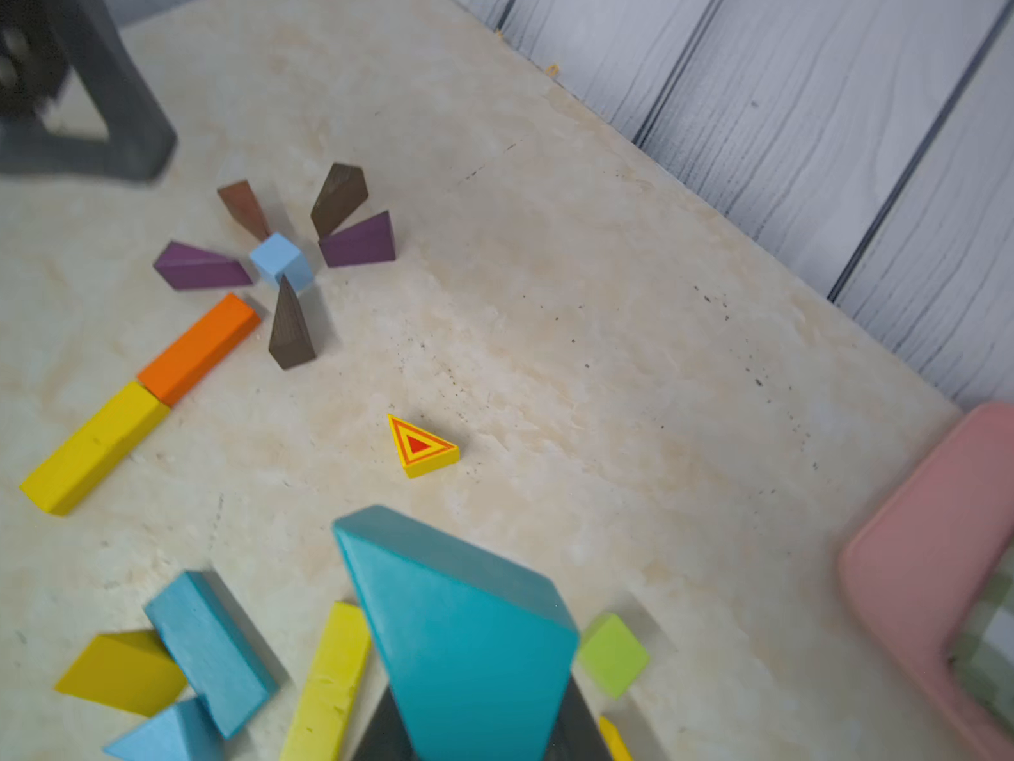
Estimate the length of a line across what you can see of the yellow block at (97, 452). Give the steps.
True span ≈ 3.3 cm
Edge pixels: (77, 431), (112, 467)
Span in pixels = sqrt((112 - 77)^2 + (467 - 431)^2) = 50 px
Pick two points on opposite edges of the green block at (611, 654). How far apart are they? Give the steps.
True span ≈ 3.2 cm
Edge pixels: (588, 674), (633, 636)
Span in pixels = sqrt((633 - 588)^2 + (674 - 636)^2) = 59 px
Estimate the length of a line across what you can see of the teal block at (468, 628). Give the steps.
True span ≈ 3.0 cm
Edge pixels: (382, 660), (559, 595)
Span in pixels = sqrt((559 - 382)^2 + (660 - 595)^2) = 189 px
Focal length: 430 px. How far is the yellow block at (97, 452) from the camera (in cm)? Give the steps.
Depth = focal length * true span / span in pixels = 430 * 3.3 / 50 = 28.4 cm
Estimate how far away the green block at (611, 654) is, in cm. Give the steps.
Depth = focal length * true span / span in pixels = 430 * 3.2 / 59 = 23.3 cm
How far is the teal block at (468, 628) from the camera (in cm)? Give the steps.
Depth = focal length * true span / span in pixels = 430 * 3.0 / 189 = 6.8 cm
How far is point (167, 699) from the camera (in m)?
0.245
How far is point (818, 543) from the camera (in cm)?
29.3
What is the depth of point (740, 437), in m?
0.321
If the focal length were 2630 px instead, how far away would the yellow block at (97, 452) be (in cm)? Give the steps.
Depth = focal length * true span / span in pixels = 2630 * 3.3 / 50 = 173.6 cm
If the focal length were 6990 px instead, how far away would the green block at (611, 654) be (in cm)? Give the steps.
Depth = focal length * true span / span in pixels = 6990 * 3.2 / 59 = 379.1 cm
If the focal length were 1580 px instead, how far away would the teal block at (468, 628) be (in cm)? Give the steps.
Depth = focal length * true span / span in pixels = 1580 * 3.0 / 189 = 25.1 cm
